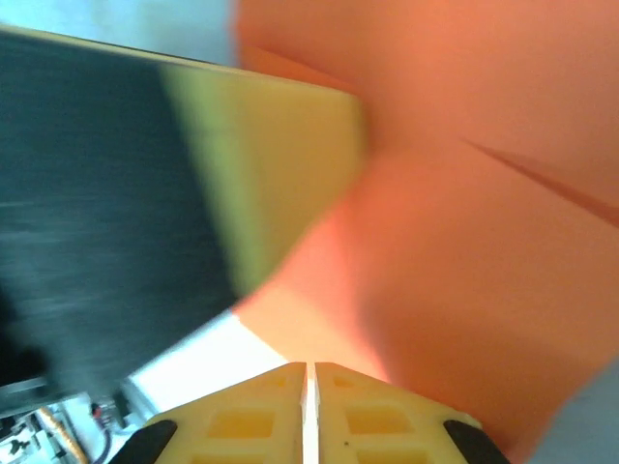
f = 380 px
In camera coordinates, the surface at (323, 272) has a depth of 10.4 centimetres.
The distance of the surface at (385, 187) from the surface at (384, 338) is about 4.0 centimetres.
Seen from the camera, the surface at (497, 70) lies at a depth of 6.1 centimetres.
